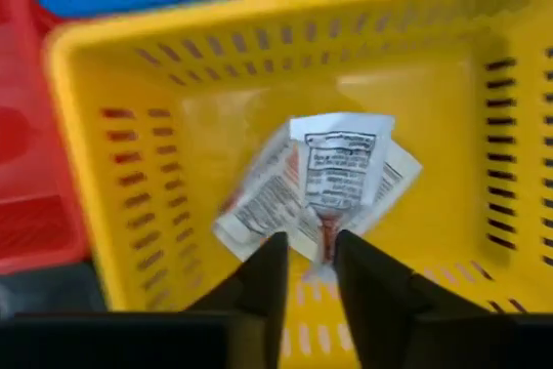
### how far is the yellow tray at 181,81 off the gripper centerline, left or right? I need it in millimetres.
Left by 47mm.

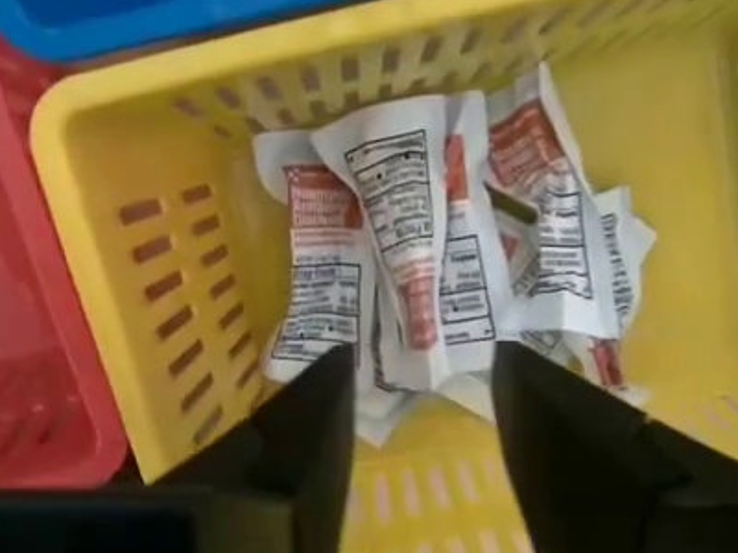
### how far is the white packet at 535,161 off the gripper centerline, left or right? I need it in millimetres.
Right by 27mm.

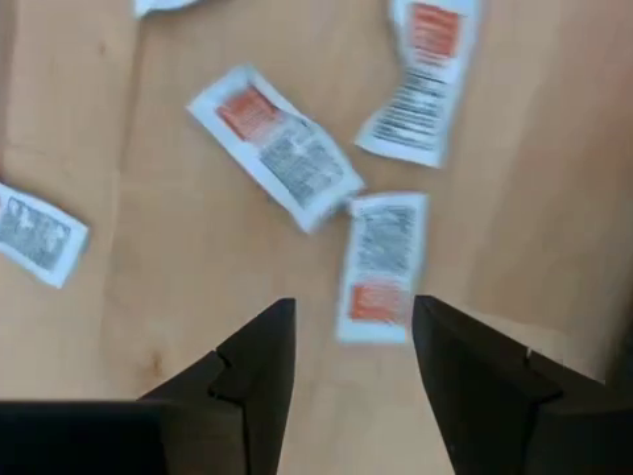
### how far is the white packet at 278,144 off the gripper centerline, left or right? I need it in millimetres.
Left by 22mm.

